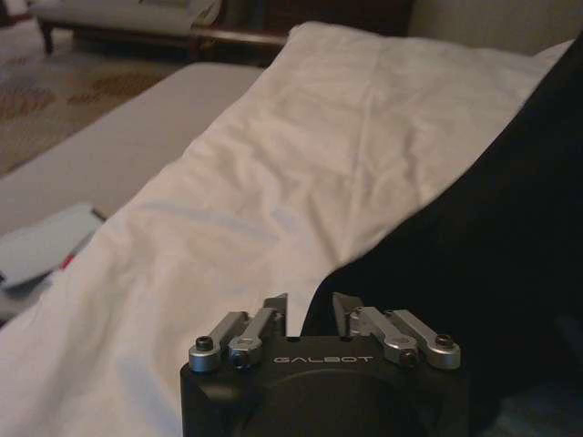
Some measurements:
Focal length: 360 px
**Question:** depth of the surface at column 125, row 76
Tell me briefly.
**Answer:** Depth: 275.9cm.

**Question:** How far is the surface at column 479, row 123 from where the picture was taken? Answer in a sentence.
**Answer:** I'd say 73.2cm.

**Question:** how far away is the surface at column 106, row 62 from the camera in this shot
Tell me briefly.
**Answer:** About 302.0cm.

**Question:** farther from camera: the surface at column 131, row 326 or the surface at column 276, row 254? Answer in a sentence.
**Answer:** The surface at column 276, row 254 is further.

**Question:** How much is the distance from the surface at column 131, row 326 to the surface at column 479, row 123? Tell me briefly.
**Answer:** Around 73.3cm, point to point.

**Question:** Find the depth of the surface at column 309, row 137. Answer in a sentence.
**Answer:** It's roughly 62.4cm from the lens.

